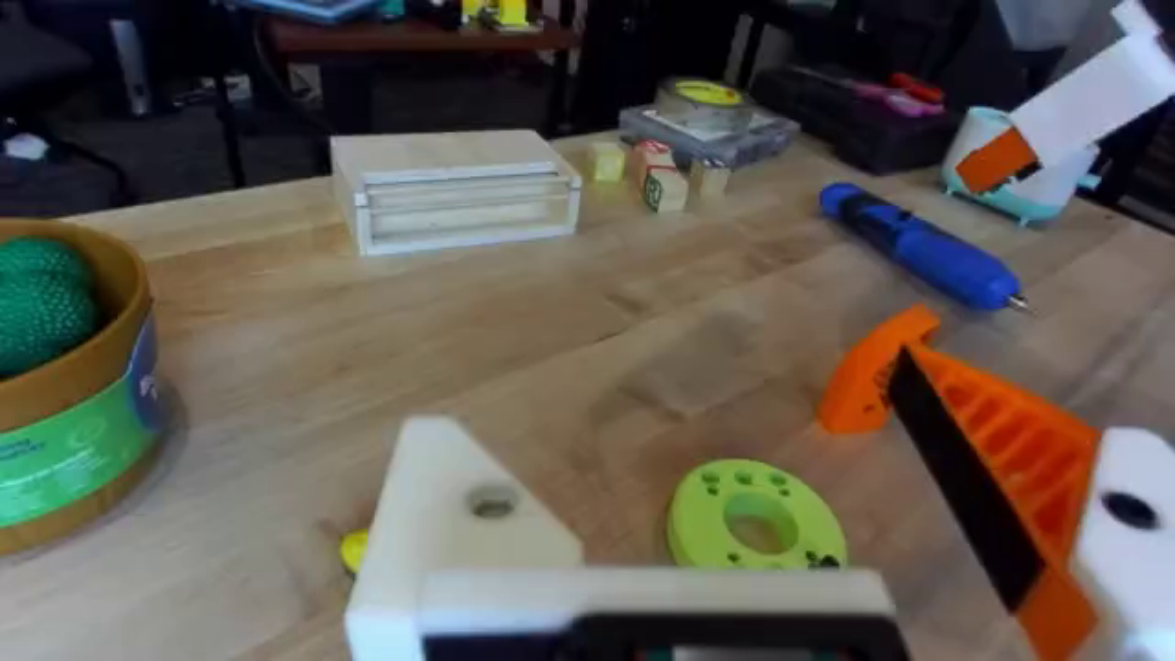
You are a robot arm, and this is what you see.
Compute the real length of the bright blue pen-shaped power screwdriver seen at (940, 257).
Looks like 20.8 centimetres.
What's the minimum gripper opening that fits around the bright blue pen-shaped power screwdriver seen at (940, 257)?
About 4.3 centimetres.
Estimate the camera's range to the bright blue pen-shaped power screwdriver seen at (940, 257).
Roughly 57.9 centimetres.
